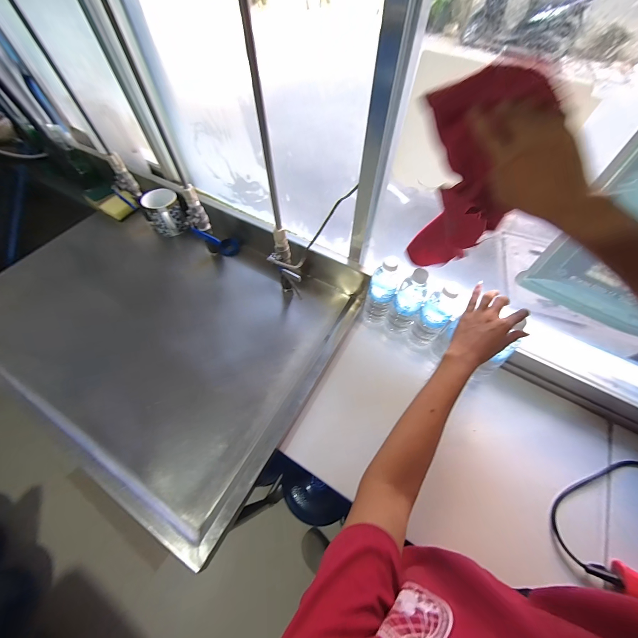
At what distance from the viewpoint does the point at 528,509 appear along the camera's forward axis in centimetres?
49.5

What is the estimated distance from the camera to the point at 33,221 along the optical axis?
94.5cm

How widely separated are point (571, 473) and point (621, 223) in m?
0.51

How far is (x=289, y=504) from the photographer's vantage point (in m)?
0.92

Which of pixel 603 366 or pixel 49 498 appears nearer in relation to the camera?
pixel 603 366

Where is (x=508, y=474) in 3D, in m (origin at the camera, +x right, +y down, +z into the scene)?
(0.366, 0.301, 0.526)

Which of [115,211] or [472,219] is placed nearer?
[472,219]

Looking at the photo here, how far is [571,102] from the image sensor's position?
29.0cm

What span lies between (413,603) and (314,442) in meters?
0.36

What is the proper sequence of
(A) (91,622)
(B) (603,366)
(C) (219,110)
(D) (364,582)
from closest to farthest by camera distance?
(D) (364,582)
(C) (219,110)
(B) (603,366)
(A) (91,622)

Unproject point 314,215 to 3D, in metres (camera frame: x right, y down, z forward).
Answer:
(-0.012, -0.262, 0.689)

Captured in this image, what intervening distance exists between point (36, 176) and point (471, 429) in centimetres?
153.2

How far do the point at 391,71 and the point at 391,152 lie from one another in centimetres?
11.0

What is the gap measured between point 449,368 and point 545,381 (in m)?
0.35

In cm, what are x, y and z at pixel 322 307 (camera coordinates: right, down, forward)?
(0.9, -3.2, 74.0)

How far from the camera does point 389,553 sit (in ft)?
0.87

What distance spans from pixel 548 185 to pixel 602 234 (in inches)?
3.01

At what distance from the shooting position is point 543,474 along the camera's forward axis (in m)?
0.53

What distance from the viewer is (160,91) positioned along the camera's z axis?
0.66 m

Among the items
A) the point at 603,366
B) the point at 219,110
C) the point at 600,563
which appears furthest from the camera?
the point at 603,366

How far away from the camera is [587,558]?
458 millimetres

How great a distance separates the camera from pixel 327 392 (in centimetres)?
62.0

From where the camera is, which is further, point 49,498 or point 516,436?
point 49,498
